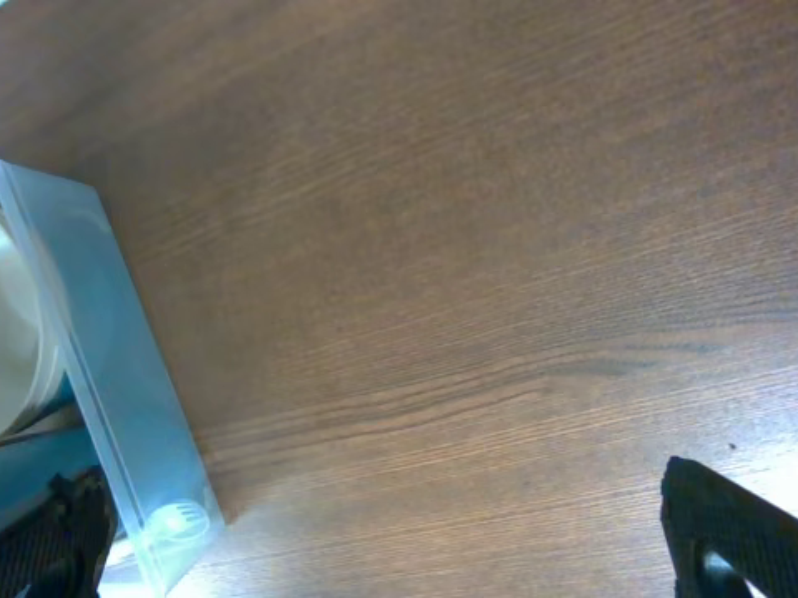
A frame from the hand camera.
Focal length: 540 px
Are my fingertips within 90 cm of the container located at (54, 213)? Yes.
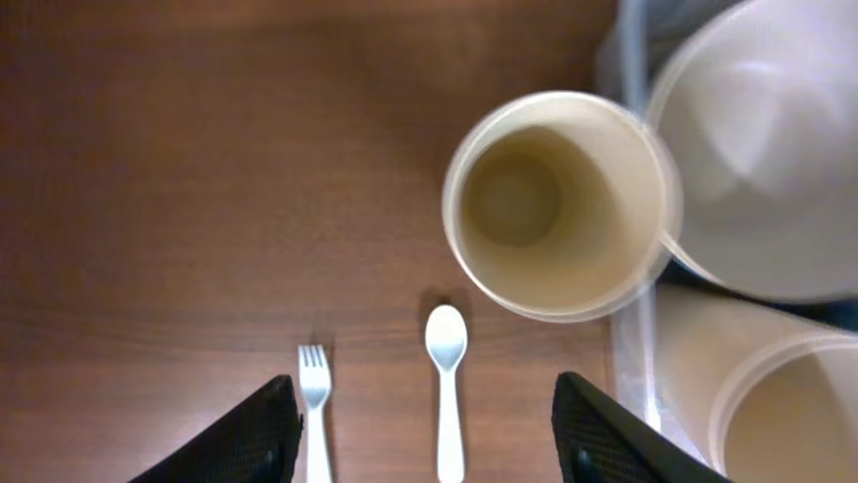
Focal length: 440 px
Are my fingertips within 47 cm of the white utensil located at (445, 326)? Yes.
